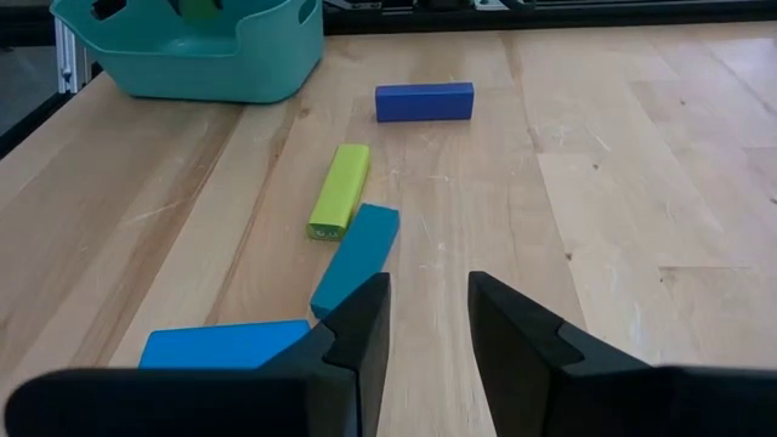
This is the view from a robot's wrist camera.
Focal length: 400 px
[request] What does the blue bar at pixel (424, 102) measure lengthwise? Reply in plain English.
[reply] Physically, the blue bar at pixel (424, 102) is about 7.5 cm in length.
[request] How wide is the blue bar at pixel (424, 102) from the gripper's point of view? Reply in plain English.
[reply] Width-wise, the blue bar at pixel (424, 102) comes in at 2.7 cm.
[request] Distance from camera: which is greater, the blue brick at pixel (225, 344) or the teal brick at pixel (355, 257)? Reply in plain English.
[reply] Of the blue brick at pixel (225, 344) and the teal brick at pixel (355, 257), the one sitting further away is the teal brick.
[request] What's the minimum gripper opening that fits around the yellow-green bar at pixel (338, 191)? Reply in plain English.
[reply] Measured across, the yellow-green bar at pixel (338, 191) comes to 2.5 cm.
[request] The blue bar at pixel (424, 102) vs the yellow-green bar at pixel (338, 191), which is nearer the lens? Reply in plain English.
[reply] When the blue bar at pixel (424, 102) and the yellow-green bar at pixel (338, 191) are compared by distance to the camera, the closer is the yellow-green bar.
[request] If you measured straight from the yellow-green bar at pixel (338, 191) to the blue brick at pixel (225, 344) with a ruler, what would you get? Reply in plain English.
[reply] The segment joining the yellow-green bar at pixel (338, 191) and the blue brick at pixel (225, 344) has a length of 11.0 cm.
